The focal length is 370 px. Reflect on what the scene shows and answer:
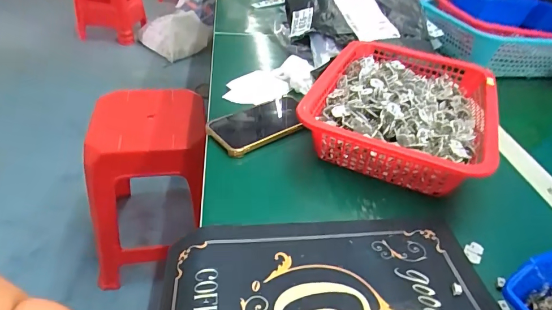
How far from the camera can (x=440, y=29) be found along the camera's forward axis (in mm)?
732

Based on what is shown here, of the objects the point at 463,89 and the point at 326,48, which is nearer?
the point at 463,89

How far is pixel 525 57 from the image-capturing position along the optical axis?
0.673 metres

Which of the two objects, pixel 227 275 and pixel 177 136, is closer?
pixel 227 275

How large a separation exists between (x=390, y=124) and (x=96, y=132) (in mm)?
889

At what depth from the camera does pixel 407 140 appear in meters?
0.420

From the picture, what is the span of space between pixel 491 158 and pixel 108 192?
0.858m

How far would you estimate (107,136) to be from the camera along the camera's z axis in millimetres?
1049

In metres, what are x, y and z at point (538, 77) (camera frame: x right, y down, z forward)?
(0.524, -0.155, 0.737)

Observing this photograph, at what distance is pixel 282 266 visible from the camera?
1.105 feet

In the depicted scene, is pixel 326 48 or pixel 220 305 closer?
pixel 220 305

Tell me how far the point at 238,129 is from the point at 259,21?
0.334 m

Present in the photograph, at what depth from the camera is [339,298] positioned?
317mm

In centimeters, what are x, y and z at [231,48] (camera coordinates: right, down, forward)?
(-10.2, -24.2, 83.8)

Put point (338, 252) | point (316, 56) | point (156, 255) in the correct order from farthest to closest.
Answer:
1. point (156, 255)
2. point (316, 56)
3. point (338, 252)

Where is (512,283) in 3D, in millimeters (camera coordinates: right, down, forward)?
(184, 100, 287)

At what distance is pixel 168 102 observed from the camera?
103.6cm

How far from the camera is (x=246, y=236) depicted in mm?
355

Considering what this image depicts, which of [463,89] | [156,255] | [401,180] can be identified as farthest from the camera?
[156,255]

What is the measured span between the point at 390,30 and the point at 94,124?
81.2 cm

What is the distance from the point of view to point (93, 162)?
2.955ft

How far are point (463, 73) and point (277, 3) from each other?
520 mm

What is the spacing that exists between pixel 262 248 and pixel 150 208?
1.019m
